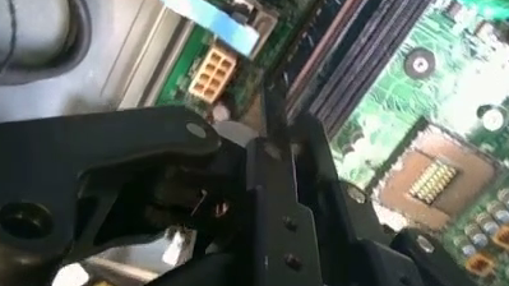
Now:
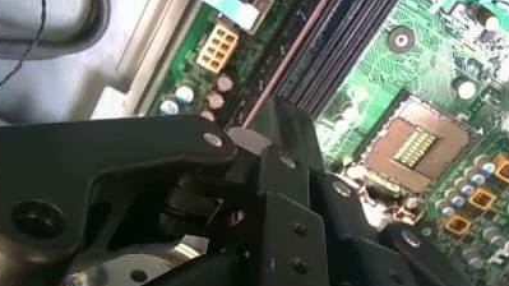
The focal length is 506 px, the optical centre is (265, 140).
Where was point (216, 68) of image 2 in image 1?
[210, 96]
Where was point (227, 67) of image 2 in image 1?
[224, 94]
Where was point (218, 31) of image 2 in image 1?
[213, 55]
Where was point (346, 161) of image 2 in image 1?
hidden
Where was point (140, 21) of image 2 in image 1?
[126, 42]
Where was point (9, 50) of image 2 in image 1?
out of view
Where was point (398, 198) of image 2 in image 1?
hidden
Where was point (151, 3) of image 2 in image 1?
[137, 22]
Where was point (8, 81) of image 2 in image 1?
out of view
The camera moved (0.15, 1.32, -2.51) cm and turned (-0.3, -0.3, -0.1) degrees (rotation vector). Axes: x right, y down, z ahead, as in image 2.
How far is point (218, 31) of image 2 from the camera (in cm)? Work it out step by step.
In image 1: (213, 55)
Lens distortion: small
Without the rotation = (213, 55) rotated by (0.3, 0.3, 0.1) degrees = (216, 52)
Disparity in y = 52 - 31 = 21 px
Pixels from centre = 52 - 140 = -88 px
Depth = (focal length * move down - pixels from centre * move ahead) / disparity = (506 * 1.32 - (-88) * (-2.51)) / 21 = (667.92 - 220.88) / 21 = 447.04 / 21 = 21.3 cm
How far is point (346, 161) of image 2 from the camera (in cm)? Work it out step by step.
In image 1: hidden, so can't triangulate
Depth by eye: about 24.3 cm
